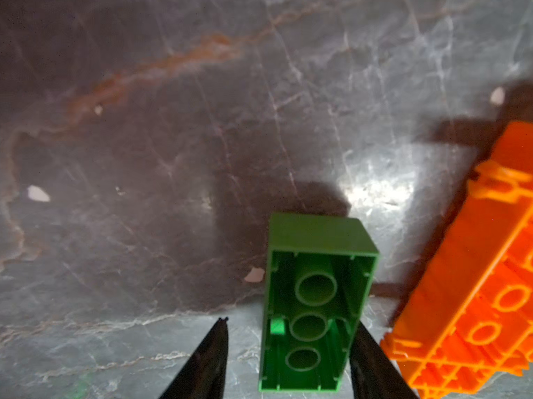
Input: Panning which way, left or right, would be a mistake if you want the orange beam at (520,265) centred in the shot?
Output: left
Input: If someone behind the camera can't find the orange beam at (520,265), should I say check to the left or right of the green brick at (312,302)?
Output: right
